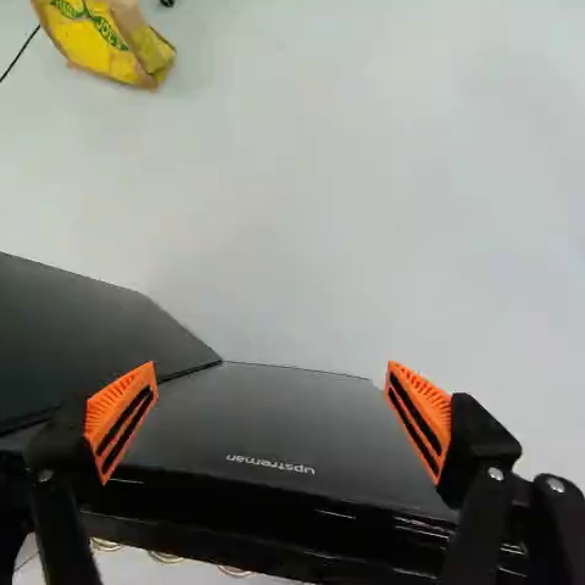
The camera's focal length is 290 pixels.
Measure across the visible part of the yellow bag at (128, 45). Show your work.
Actual size ≈ 46.4 cm
Edge pixels: (54, 45), (171, 45)
Apparent size = 171 - 54 = 117 px
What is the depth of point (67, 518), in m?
0.090
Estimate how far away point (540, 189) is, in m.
0.941
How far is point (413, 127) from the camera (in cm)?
101.1
